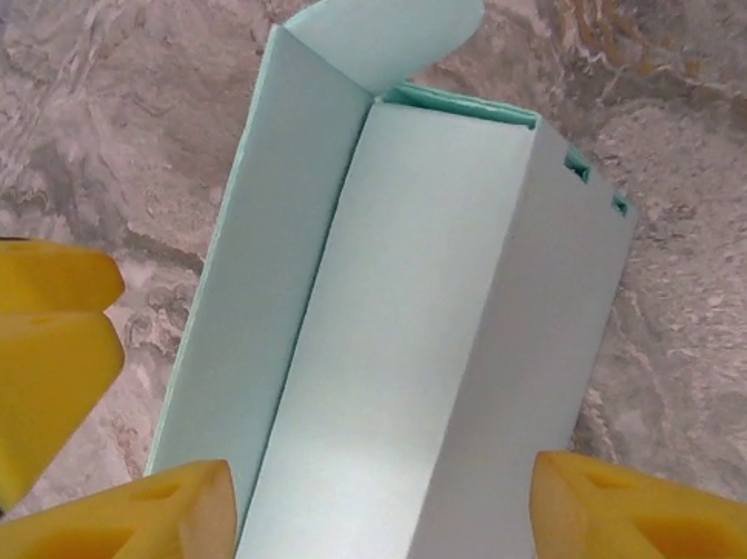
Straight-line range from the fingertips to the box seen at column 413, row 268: two inches.
